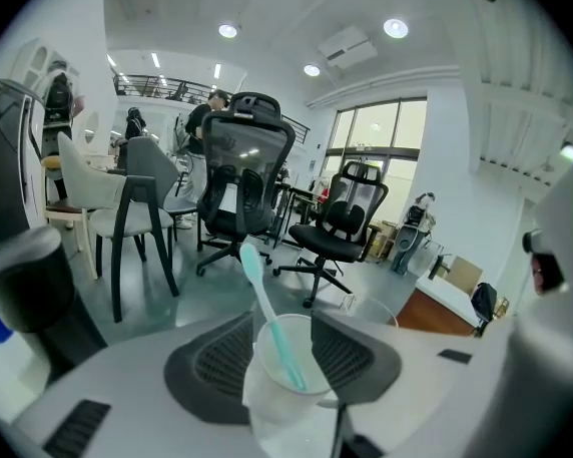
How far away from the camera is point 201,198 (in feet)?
2.812

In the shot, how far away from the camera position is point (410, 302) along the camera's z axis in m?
0.655

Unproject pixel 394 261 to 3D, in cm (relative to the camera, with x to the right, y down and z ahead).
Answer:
(186.2, 53.3, 226.9)

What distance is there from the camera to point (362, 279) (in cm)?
162.8

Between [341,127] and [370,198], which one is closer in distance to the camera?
[370,198]

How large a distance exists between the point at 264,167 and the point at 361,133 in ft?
16.065

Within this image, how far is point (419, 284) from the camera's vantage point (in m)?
0.627

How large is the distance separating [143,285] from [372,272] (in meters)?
2.440

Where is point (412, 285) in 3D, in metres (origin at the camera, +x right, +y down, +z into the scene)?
(1.889, 0.814, 1.805)

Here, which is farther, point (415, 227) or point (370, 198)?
point (415, 227)

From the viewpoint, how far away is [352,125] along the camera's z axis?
169.82 inches

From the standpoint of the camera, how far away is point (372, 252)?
2828 millimetres

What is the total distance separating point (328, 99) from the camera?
4260 mm

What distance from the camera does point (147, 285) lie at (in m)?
0.663

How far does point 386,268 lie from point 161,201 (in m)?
3.007

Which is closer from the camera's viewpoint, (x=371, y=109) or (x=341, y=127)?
(x=371, y=109)

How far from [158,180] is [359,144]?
5.132 meters
